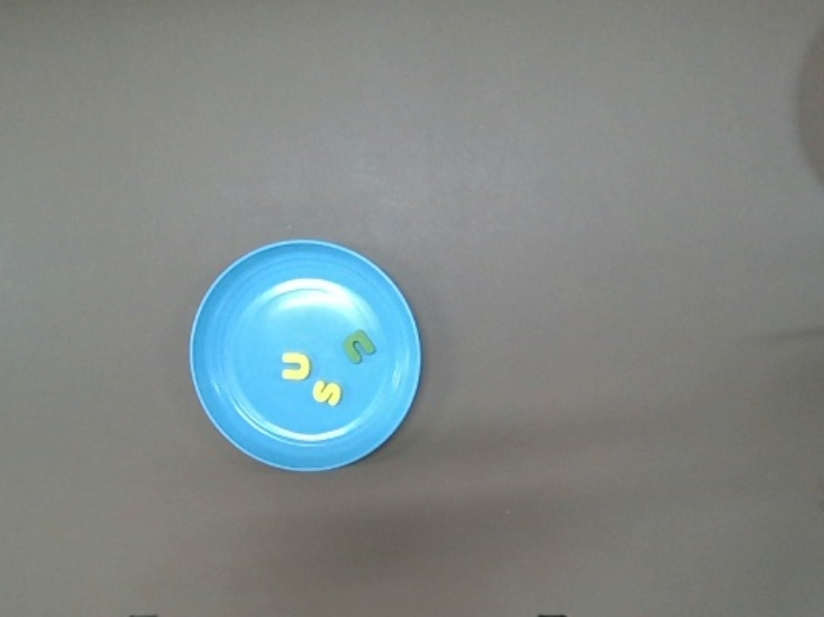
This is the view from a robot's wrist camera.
(1) Verify: width of the blue plate > 12 cm?
Solution: Yes
